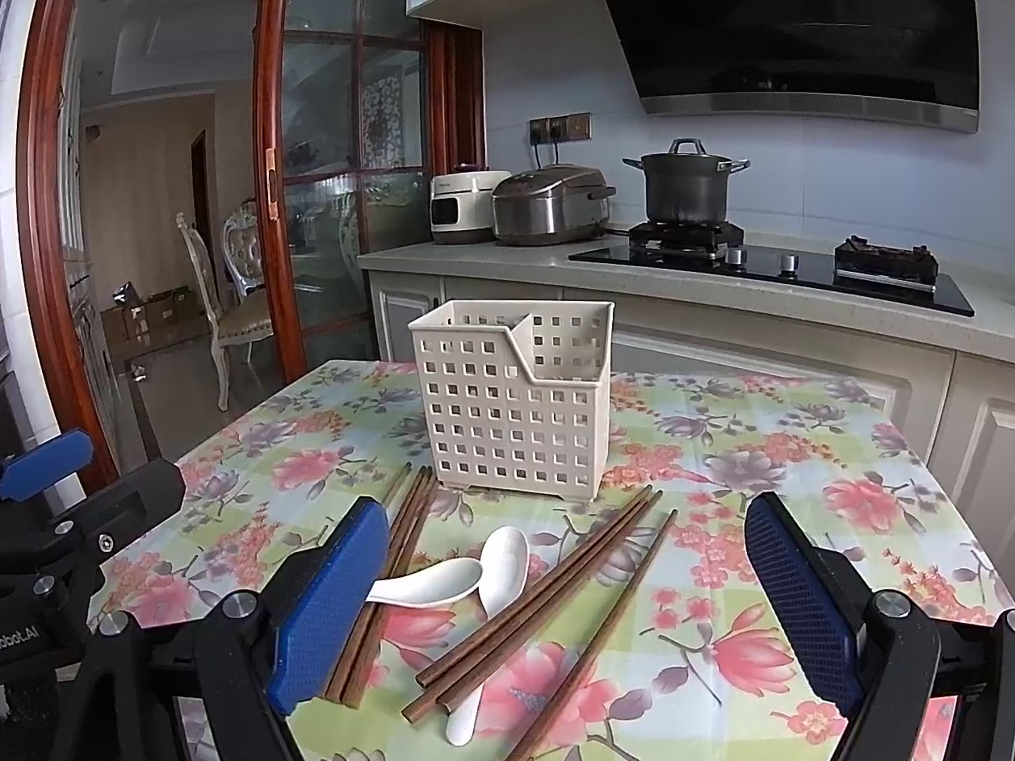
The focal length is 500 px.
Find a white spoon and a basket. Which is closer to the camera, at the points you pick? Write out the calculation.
White spoon: at (441, 583), depth ≈ 29.9 cm
Basket: at (513, 375), depth ≈ 36.9 cm
Comparison: 29.9 < 36.9
Answer: white spoon
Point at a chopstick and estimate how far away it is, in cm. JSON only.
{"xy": [522, 754], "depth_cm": 18.9}
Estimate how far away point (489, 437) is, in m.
0.394
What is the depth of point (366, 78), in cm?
142.7
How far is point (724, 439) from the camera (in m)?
0.491
